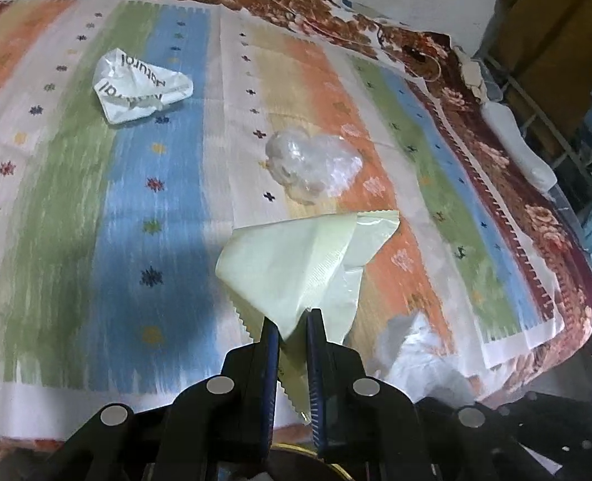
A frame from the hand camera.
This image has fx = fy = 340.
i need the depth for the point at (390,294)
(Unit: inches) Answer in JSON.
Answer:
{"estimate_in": 16.7}
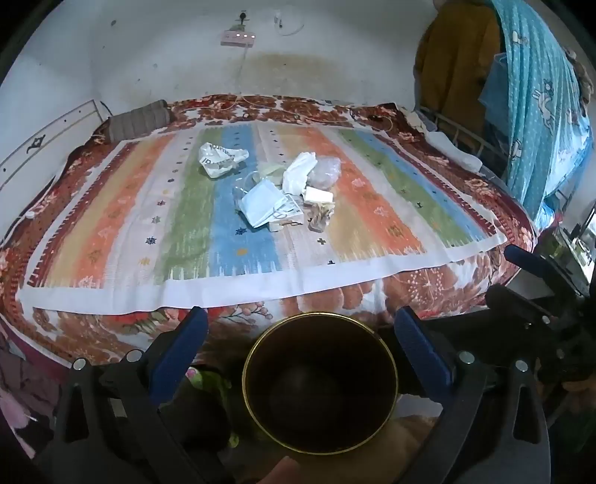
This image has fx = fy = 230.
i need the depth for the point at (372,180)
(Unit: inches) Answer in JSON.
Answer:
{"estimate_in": 25.9}
